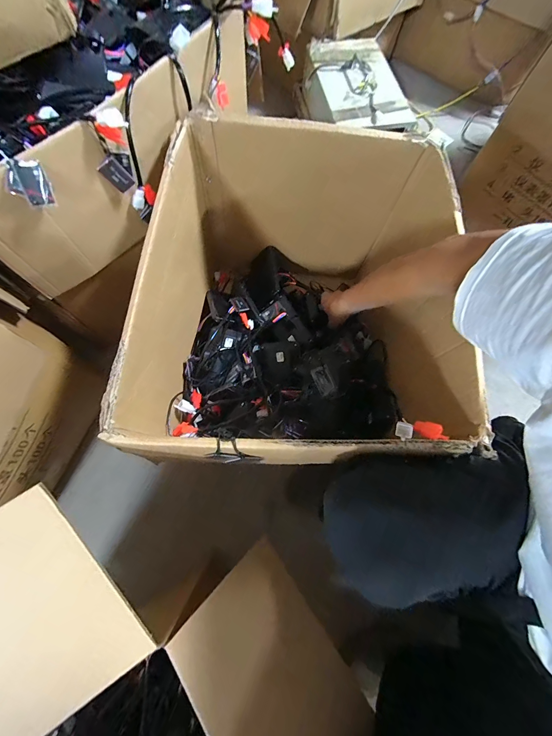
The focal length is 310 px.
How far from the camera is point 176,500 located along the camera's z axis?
61.4 cm

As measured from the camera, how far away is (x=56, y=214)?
1.477 feet

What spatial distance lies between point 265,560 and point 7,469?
46.4cm

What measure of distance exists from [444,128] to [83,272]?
1.36 meters

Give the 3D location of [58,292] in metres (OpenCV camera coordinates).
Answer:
(-0.398, -0.140, 0.549)

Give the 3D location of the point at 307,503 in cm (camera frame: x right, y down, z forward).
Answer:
(6.6, 29.4, 69.8)

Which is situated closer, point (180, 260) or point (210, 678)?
point (210, 678)

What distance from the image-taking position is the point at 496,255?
306mm

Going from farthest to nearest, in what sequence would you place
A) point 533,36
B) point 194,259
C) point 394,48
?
point 394,48 > point 533,36 > point 194,259

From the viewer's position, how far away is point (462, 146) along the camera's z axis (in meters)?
1.11

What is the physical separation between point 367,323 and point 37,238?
66.6 centimetres

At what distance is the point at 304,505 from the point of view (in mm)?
695

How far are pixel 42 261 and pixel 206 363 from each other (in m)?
0.34

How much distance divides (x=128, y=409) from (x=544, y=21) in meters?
1.60

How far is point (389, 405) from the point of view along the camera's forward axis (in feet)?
2.01

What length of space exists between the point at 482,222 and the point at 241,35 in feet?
2.56

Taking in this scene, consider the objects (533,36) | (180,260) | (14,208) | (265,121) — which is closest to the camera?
(14,208)

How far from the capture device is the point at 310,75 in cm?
92.1

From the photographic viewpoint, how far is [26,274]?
48.8 centimetres

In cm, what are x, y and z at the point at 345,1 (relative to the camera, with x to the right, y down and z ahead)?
(23.9, -127.1, 101.2)

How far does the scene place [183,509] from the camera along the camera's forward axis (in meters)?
0.61

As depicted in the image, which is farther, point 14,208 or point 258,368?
point 258,368
